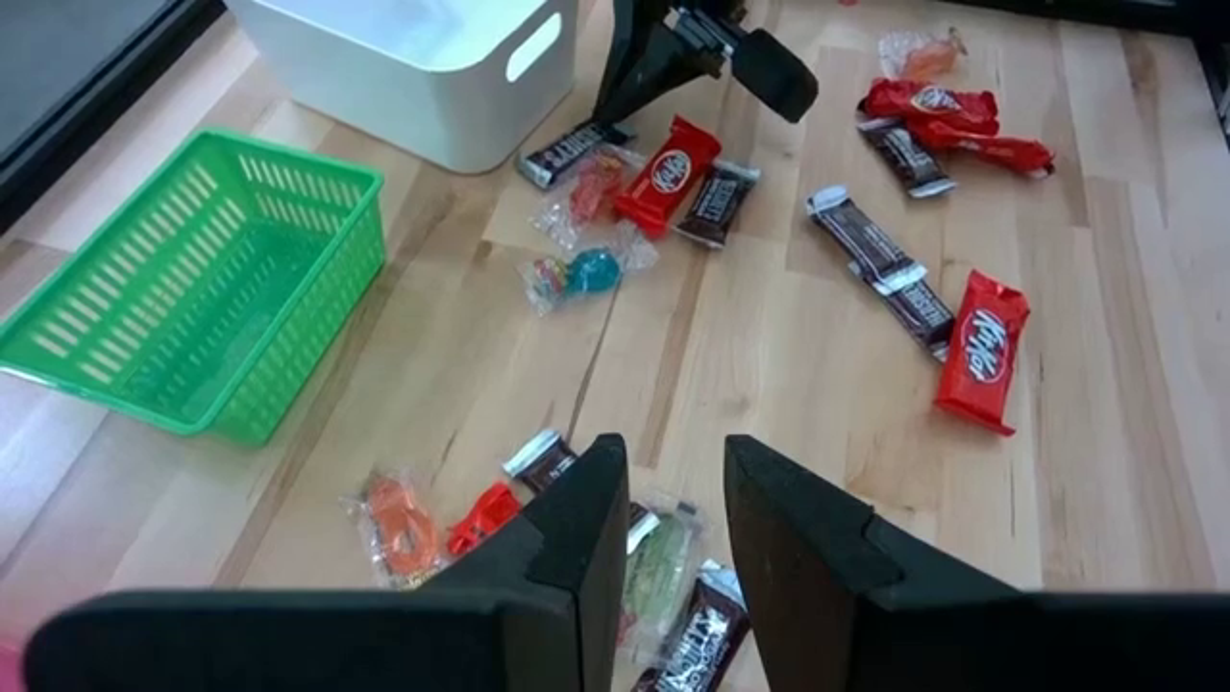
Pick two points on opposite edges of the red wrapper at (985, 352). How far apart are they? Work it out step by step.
Actual span ~ 3.3 cm
Edge pixels: (949, 343), (1013, 359)
Apparent span = sqrt((1013 - 949)**2 + (359 - 343)**2) = 66 px
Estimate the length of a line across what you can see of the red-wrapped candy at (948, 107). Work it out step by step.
Actual span ~ 8.2 cm
Edge pixels: (867, 96), (996, 115)
Apparent span = sqrt((996 - 867)**2 + (115 - 96)**2) = 130 px
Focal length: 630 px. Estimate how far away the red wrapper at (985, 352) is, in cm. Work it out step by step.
Distance = focal length * actual span / apparent span = 630 * 3.3 / 66 = 31.5 cm
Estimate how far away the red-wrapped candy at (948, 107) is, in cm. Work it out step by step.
Distance = focal length * actual span / apparent span = 630 * 8.2 / 130 = 39.7 cm
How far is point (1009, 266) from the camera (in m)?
0.361
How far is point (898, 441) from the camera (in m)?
0.305
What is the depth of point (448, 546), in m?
0.274
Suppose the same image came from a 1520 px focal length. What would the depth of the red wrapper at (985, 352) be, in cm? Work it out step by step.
Distance = focal length * actual span / apparent span = 1520 * 3.3 / 66 = 76.0 cm
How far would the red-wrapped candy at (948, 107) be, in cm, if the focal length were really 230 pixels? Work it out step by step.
Distance = focal length * actual span / apparent span = 230 * 8.2 / 130 = 14.5 cm
